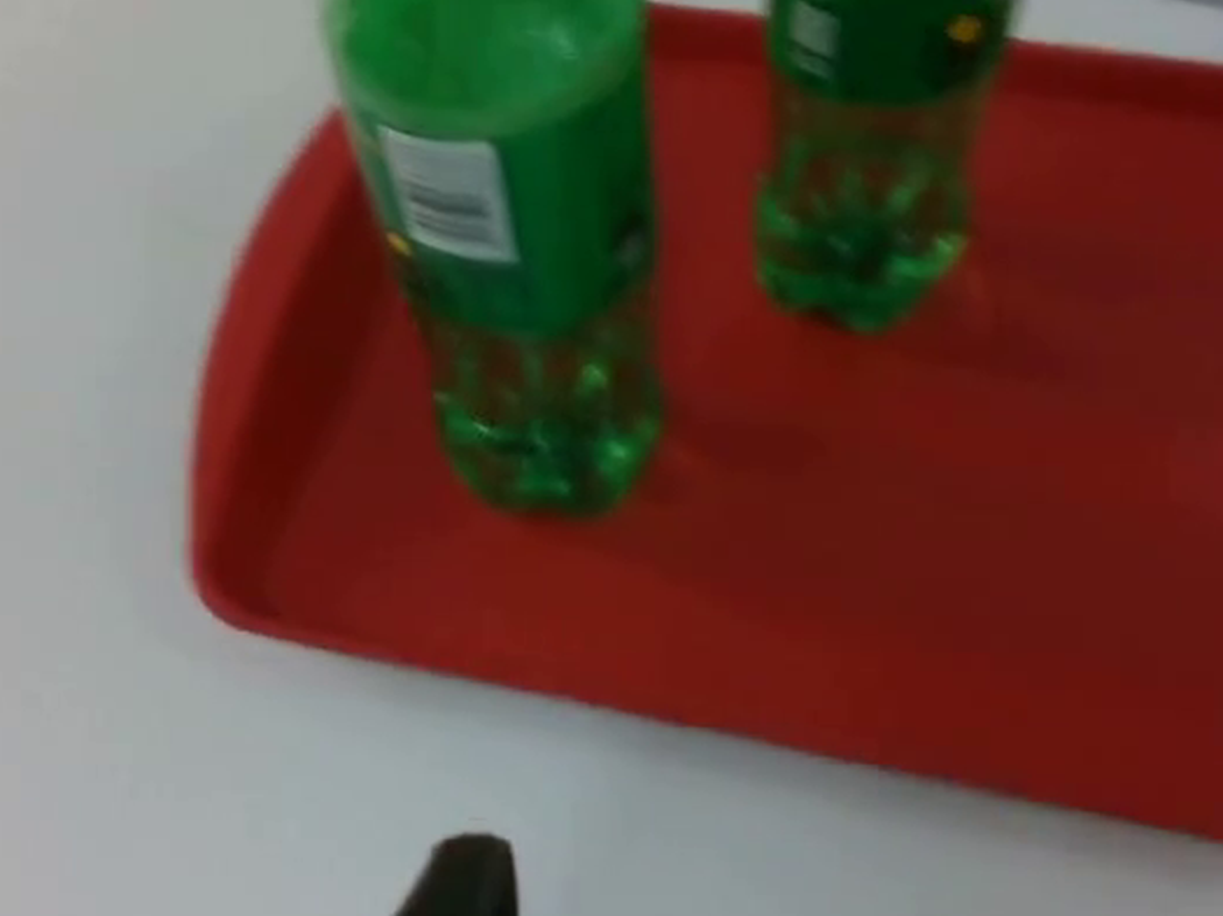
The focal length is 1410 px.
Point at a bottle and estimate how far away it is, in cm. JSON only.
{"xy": [490, 61], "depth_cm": 27.6}
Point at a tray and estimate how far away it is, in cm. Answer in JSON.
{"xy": [1002, 544], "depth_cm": 39.3}
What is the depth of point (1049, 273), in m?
0.437
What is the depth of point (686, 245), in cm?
45.7
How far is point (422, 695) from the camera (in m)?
0.390
